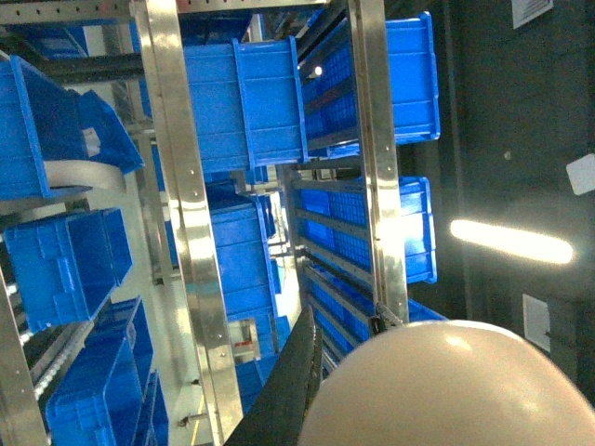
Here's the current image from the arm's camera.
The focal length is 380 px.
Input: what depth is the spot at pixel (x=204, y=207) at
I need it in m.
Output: 1.000 m
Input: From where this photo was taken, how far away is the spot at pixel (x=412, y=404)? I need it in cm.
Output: 6.5 cm
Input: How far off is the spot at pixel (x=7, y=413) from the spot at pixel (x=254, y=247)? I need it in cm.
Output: 79.6 cm
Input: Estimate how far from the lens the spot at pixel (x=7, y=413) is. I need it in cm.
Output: 100.9 cm
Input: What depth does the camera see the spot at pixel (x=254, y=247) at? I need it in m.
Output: 1.103 m
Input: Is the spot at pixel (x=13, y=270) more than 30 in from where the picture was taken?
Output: yes
